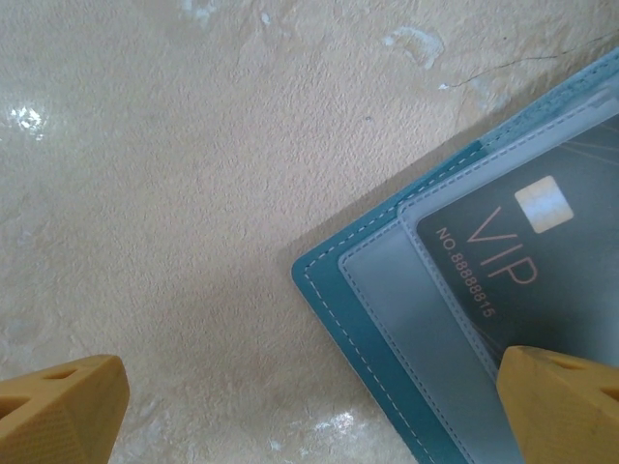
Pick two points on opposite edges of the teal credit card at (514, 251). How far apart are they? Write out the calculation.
Actual span ≈ 5.7 cm
Edge pixels: (451, 157), (584, 355)
Apparent span = √((584 - 451)² + (355 - 157)²) = 239 px
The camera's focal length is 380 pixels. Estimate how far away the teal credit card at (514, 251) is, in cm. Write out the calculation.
Distance from the camera = focal length · actual span / apparent span = 380 · 5.7 / 239 = 9.1 cm
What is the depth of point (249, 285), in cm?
10.7
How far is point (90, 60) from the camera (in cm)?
10.7
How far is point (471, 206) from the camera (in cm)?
9.0
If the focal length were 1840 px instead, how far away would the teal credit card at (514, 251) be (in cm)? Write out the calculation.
Distance from the camera = focal length · actual span / apparent span = 1840 · 5.7 / 239 = 43.9 cm
